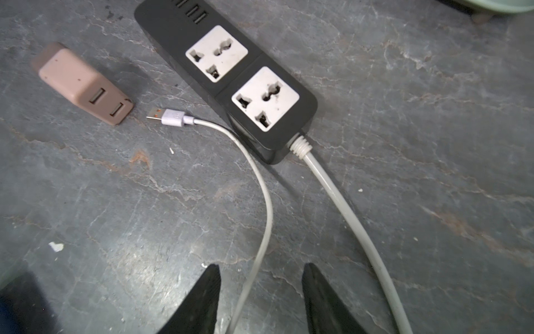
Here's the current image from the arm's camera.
Is the black power strip at (x=231, y=75) or the pinkish plug adapter at (x=81, y=83) nearer my end effector?
the black power strip
